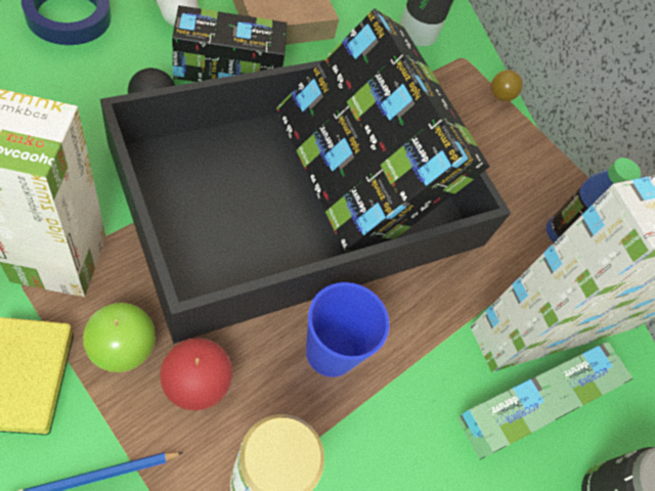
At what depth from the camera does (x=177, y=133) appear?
2.499 feet

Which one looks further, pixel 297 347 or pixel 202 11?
pixel 202 11

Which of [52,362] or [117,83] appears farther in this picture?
[117,83]

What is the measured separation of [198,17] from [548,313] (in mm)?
526

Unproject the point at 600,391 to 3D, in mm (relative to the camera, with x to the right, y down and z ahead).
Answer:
(283, 152, 665)

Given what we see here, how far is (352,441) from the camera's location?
62.7 cm

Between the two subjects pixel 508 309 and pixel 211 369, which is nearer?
pixel 211 369

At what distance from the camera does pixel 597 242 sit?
19.77 inches

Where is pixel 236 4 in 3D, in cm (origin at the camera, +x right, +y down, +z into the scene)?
(-12.5, -33.2, 88.0)

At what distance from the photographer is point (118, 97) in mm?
682

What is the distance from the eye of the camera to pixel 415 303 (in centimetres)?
71.4

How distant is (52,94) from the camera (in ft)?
2.497

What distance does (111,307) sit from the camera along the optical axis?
0.591 m

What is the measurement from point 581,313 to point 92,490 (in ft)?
1.513

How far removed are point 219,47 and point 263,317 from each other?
12.96 inches

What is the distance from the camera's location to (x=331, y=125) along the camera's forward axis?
710 mm

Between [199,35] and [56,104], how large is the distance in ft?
0.984
